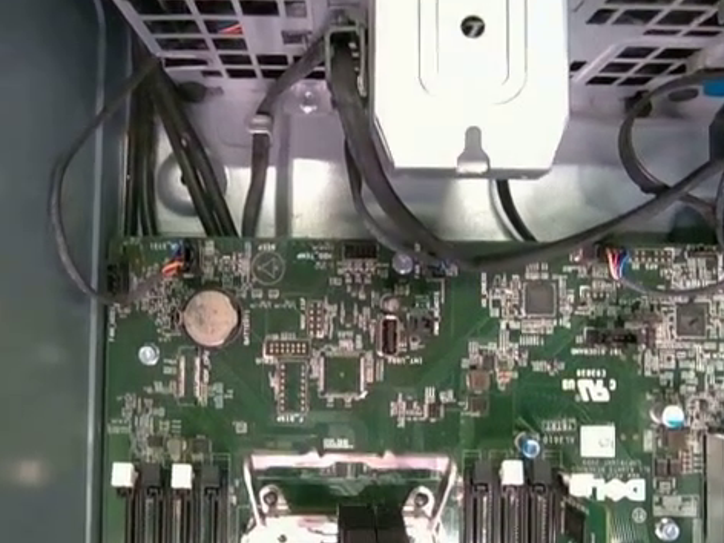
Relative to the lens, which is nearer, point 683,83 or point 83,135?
point 83,135

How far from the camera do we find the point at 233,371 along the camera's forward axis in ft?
0.74

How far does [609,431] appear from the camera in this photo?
0.23 m

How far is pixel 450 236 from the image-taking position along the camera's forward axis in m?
0.24

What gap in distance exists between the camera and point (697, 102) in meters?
0.25

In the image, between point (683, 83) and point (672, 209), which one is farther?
point (672, 209)

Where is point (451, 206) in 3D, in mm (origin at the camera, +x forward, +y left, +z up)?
(246, -36, 26)

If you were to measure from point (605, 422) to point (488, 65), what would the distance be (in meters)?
0.15

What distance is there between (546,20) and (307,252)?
0.12 m

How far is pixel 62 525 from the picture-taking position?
0.19 metres

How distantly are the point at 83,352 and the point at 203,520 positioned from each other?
0.247 ft

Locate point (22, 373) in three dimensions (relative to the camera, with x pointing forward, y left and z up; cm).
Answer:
(16.9, 9.7, -2.9)

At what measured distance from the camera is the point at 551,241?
0.25 meters

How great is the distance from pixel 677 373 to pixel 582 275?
52 millimetres

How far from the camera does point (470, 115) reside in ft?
0.49

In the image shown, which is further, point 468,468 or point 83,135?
point 468,468

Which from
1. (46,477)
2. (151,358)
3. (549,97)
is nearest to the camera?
(549,97)

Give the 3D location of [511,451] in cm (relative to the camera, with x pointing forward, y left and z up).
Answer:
(22.8, -5.6, -6.7)

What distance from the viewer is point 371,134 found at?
0.16m

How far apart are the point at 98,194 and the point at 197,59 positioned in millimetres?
61

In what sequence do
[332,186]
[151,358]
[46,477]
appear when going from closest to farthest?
[46,477], [151,358], [332,186]

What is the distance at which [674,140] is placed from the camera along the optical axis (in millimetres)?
253

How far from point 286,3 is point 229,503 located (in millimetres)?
172
